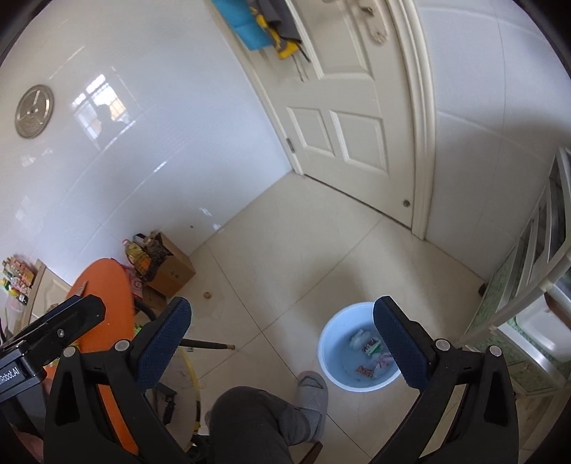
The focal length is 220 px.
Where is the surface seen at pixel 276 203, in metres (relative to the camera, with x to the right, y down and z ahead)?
(-0.022, -0.201, 1.413)

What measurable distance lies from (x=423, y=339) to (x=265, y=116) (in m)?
1.42

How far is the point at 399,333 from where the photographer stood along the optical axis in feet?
0.25

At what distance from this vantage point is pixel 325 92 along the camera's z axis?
734 mm

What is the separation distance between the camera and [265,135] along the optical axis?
131.6cm

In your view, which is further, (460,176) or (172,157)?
(172,157)

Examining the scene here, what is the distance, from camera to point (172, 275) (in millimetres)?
1172

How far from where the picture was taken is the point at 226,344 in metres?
0.91

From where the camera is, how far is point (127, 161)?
917 mm

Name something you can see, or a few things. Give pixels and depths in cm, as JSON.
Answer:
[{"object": "bucket", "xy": [330, 342], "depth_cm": 59.9}]

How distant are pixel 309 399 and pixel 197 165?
1.27 meters

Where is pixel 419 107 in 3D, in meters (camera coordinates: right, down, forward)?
(0.391, -0.356, 0.447)

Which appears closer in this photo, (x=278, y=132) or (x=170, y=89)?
(x=170, y=89)

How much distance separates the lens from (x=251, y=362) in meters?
0.81

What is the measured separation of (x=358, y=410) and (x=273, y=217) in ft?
3.66

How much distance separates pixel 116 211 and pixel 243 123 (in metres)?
0.92

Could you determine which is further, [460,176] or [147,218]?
[147,218]

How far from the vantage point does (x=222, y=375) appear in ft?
2.65
